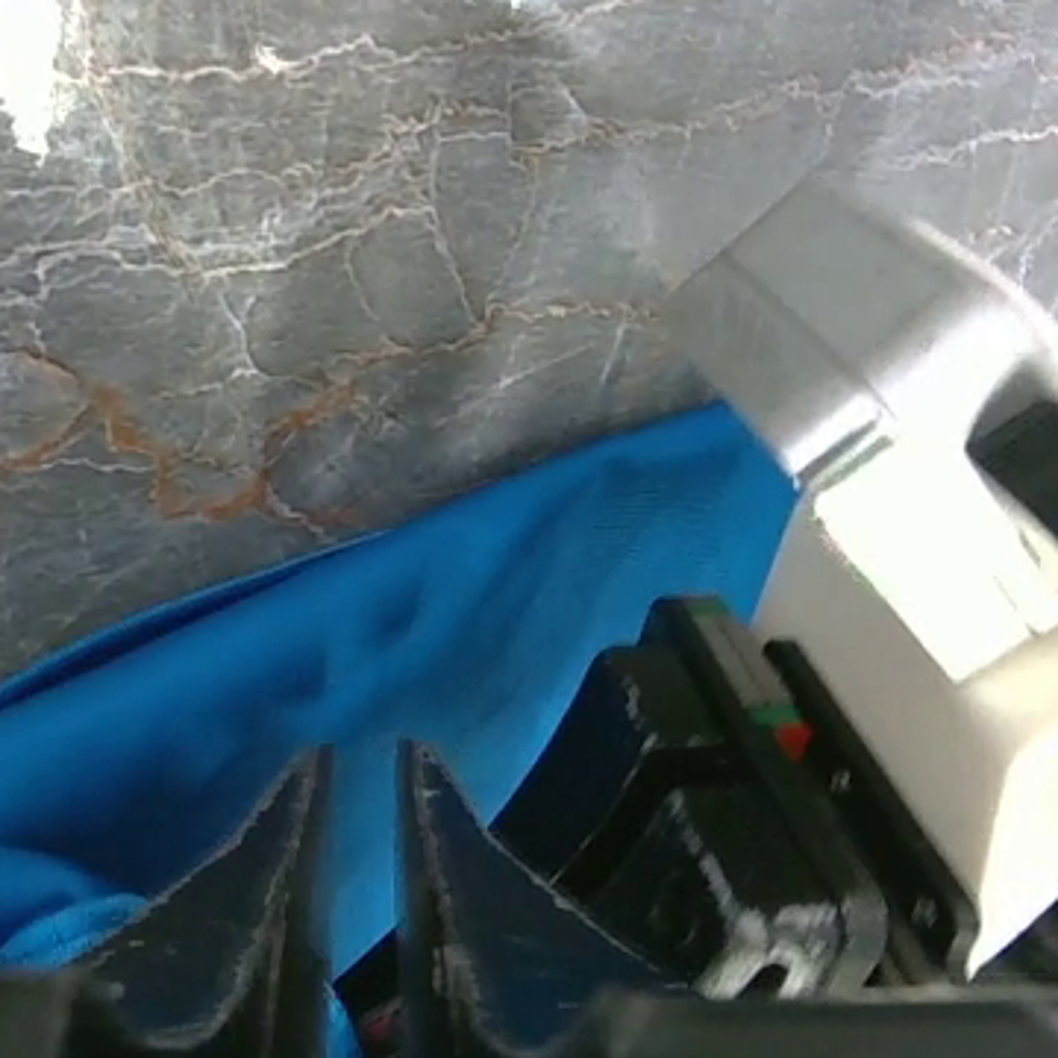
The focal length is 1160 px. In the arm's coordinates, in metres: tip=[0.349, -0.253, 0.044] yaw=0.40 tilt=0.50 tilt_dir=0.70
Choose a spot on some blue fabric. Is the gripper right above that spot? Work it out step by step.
Blue fabric: at (10, 841)
Going straight down, the gripper lands at: (288, 662)
Gap right in the picture ≈ -0.043 m
Gap up in the picture ≈ -0.001 m
Picture right, in the arm's axes = (cos(yaw), sin(yaw)) = (cos(0.40), sin(0.40)) = (0.921, 0.389)
Picture up, in the arm's axes = (-sin(yaw), cos(yaw)) = (-0.389, 0.921)
Move = gap right · picture right + gap up · picture up = -0.043 · (0.921, 0.389) + (-0.001) · (-0.389, 0.921) = (-0.039, -0.018) m
Goal = tip + move = (0.349, -0.253) + (-0.039, -0.018) = (0.310, -0.271) m
Distance to move = √((-0.039)² + (-0.018)²) = 0.043 m
Lined up (within 0.02 m)? 0.043 ≥ 0.02, so no
